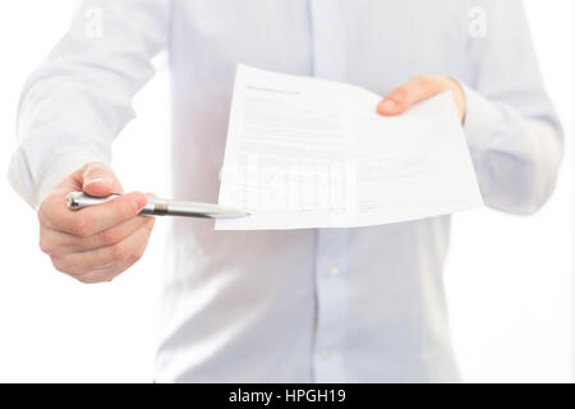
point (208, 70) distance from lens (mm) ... 836
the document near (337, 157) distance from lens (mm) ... 696
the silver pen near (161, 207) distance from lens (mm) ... 596
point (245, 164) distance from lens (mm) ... 665
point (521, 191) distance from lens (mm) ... 836
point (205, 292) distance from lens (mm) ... 867
